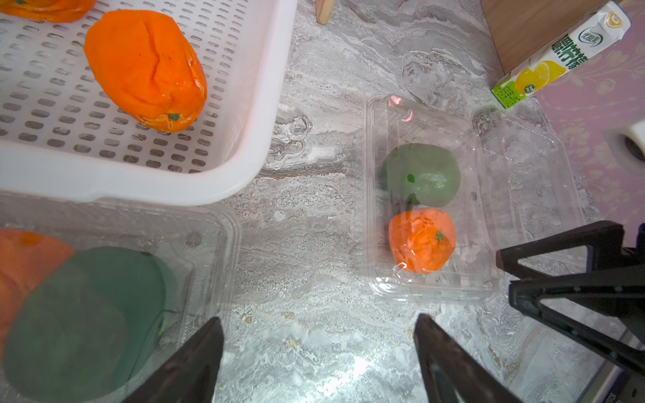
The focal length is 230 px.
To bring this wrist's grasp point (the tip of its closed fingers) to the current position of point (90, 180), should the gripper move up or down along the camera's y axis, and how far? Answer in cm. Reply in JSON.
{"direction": "up", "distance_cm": 5.7}

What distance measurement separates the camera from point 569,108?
469mm

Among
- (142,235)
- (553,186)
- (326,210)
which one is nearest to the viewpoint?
(142,235)

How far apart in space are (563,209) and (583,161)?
0.19m

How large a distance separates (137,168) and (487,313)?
0.35m

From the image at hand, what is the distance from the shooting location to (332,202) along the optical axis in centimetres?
23.9

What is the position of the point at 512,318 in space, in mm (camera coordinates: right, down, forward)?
(236, 139, 277)

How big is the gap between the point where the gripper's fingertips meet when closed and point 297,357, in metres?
0.12

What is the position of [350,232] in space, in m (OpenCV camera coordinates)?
(0.031, 0.034, 0.236)

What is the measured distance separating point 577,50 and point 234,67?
0.45 m

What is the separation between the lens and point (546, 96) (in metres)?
0.49

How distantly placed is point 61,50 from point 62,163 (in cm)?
18.3

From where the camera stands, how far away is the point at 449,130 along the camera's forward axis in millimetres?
335

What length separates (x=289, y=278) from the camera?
0.20 metres

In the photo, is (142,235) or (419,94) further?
(419,94)

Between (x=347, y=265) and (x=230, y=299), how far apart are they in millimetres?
109

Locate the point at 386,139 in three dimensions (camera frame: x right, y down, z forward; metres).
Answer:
(0.085, -0.070, 0.289)

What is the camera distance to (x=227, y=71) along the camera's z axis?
0.767 ft

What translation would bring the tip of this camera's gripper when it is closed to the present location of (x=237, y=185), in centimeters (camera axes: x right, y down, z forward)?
(-3.9, -5.6, 1.1)

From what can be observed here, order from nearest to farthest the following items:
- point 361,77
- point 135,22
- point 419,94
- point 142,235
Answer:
point 135,22, point 142,235, point 361,77, point 419,94

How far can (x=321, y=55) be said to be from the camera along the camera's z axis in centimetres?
29.1

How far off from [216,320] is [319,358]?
0.14 m

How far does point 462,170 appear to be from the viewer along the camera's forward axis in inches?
12.63

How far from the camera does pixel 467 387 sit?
6.3 centimetres

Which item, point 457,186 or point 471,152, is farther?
point 471,152

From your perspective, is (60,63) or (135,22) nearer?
(135,22)

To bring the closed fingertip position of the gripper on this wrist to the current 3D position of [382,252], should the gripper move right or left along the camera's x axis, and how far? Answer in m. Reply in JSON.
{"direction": "right", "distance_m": 0.066}
